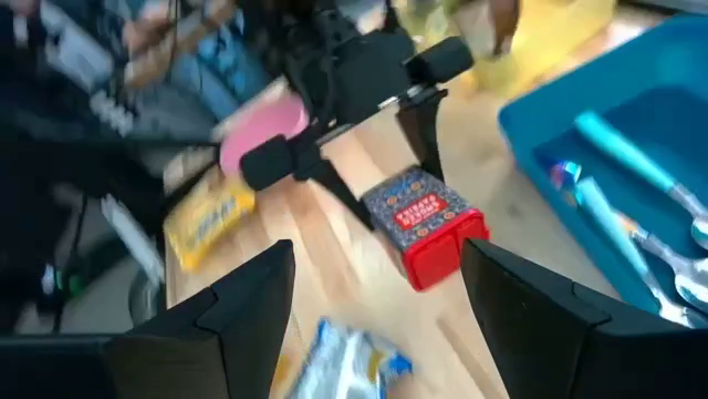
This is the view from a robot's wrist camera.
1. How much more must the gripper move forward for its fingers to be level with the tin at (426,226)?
~5.4 inches
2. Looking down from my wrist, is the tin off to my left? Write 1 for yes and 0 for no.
0
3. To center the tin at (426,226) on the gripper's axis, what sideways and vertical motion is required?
right: 1.6 inches, down: 2.1 inches
